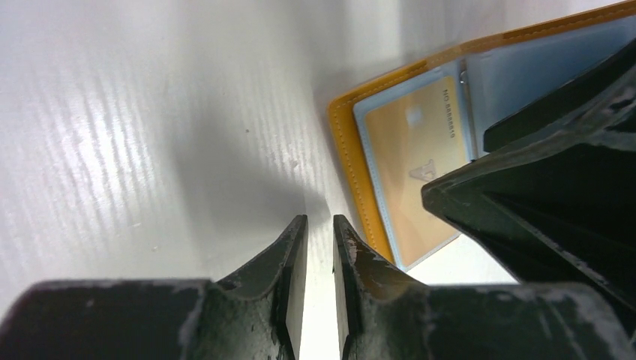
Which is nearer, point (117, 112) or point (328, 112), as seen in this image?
point (117, 112)

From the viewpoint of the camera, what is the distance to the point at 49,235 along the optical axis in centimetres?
11.4

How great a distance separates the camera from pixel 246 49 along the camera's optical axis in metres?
0.12

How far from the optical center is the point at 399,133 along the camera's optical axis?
0.494 feet

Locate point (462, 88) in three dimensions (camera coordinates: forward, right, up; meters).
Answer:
(0.158, 0.068, 0.046)

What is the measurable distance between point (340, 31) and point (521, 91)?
85 millimetres

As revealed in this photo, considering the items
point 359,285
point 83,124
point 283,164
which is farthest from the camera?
point 283,164

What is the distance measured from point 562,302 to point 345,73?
125 mm

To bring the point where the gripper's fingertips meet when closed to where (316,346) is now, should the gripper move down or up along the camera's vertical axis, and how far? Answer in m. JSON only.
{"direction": "down", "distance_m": 0.070}

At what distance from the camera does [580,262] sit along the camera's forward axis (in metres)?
0.08

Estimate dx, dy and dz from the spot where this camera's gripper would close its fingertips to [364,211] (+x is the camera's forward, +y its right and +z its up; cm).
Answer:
(0.6, 2.2, 0.4)

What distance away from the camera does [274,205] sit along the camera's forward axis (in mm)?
144

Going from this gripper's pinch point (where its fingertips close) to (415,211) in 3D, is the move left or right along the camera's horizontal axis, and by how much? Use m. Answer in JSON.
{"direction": "right", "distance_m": 0.049}

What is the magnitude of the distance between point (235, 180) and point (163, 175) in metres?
0.03

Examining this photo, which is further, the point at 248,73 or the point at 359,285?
the point at 248,73

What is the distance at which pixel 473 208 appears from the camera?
0.375 ft

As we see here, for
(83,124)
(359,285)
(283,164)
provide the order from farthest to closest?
(283,164) > (83,124) > (359,285)

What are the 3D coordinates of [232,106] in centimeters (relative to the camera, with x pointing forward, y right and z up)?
(12.7, -3.5, 2.9)

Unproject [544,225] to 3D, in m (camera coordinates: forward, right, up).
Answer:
(0.091, 0.063, -0.013)

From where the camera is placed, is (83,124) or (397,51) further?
(397,51)

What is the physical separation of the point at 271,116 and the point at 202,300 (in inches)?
4.28

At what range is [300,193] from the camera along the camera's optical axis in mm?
147

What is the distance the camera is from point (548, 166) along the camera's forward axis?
0.08 metres

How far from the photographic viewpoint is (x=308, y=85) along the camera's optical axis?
0.14 meters

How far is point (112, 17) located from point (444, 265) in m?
0.20

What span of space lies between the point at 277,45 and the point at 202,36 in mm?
28

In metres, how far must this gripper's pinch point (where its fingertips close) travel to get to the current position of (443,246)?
0.08
